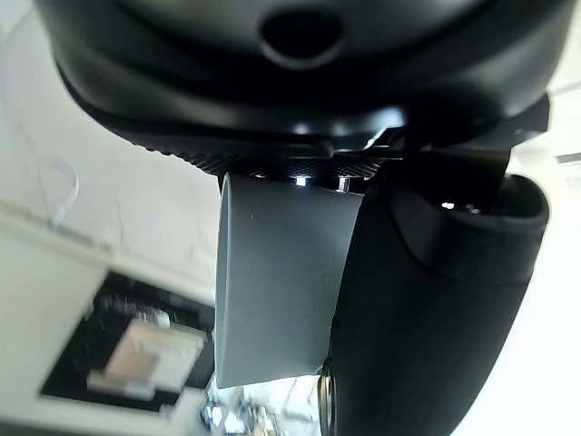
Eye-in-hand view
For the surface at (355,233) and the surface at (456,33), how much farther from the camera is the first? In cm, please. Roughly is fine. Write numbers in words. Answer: Three centimetres.
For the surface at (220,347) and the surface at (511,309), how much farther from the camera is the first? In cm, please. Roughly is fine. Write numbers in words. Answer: Three centimetres.
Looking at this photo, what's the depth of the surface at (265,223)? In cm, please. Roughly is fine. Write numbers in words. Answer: Nine centimetres.
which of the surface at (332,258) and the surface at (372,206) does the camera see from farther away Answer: The surface at (332,258).
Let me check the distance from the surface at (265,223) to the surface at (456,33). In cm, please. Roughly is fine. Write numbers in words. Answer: Seven centimetres.
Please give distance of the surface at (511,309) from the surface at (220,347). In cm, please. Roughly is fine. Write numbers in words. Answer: Eight centimetres.
